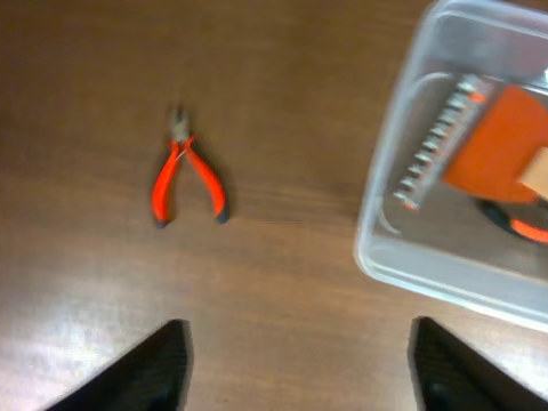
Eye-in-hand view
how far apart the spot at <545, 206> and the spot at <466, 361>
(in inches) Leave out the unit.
12.0

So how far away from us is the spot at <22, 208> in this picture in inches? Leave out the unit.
15.0

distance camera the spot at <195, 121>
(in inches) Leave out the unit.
13.7

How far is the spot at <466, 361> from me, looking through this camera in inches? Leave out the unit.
2.6

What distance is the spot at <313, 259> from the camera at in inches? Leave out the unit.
13.7

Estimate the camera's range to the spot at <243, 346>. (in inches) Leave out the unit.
14.5

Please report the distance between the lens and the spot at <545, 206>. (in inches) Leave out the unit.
11.7

